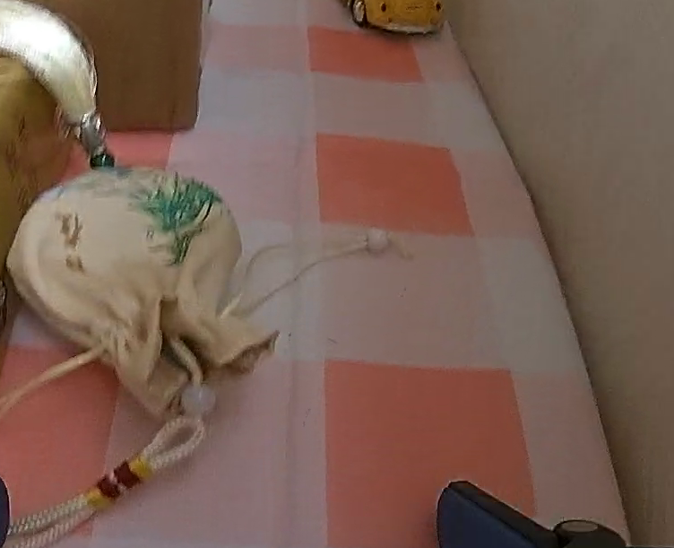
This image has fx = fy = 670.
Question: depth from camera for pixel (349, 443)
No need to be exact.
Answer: Depth: 17cm.

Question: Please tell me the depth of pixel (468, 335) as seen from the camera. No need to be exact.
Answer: Roughly 20cm from the viewpoint.

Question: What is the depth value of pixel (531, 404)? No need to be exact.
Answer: It's about 18cm away.

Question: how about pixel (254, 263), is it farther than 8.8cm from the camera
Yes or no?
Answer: yes

